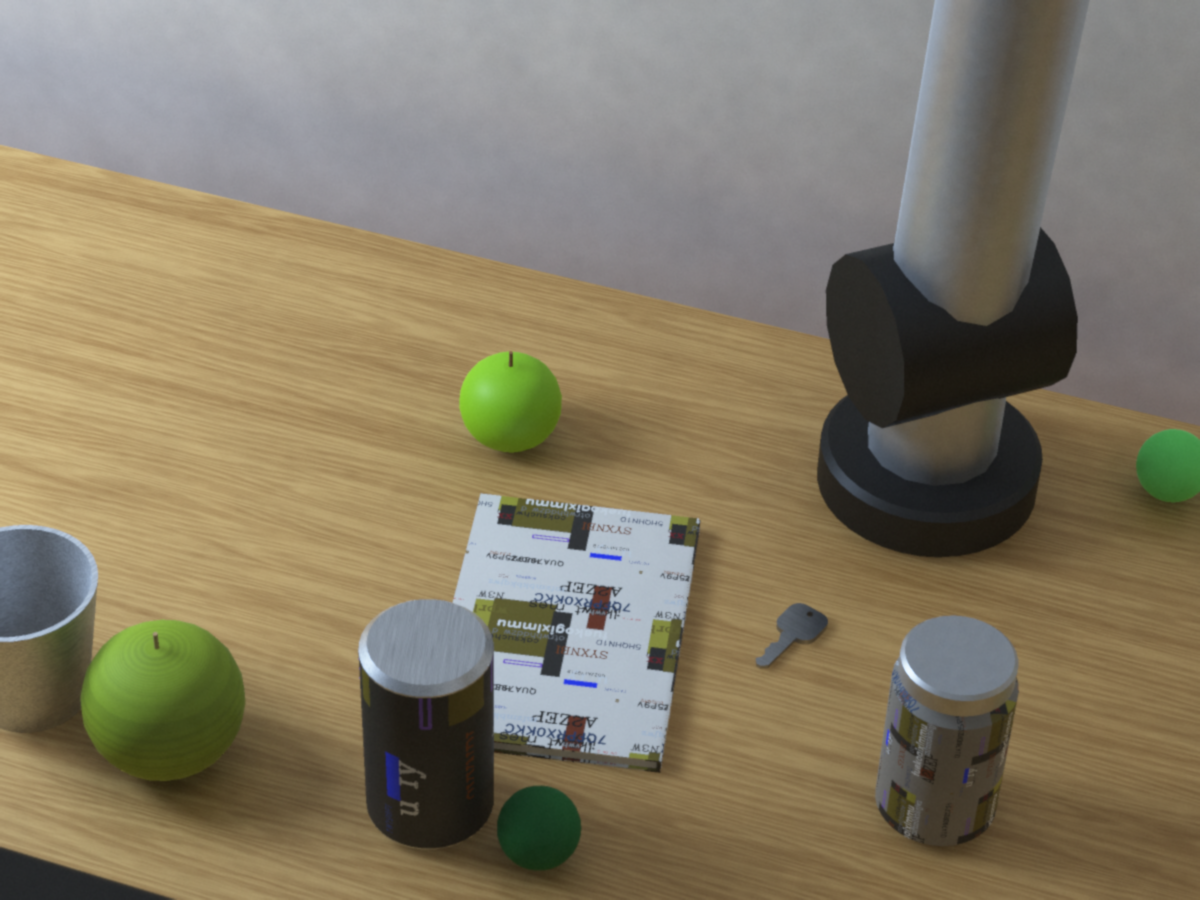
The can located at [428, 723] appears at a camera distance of 1.29 m.
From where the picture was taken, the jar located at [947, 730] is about 1.30 m away.
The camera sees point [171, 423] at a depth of 1.59 m.
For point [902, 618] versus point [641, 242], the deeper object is point [641, 242].
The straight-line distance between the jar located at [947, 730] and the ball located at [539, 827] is 0.21 m.
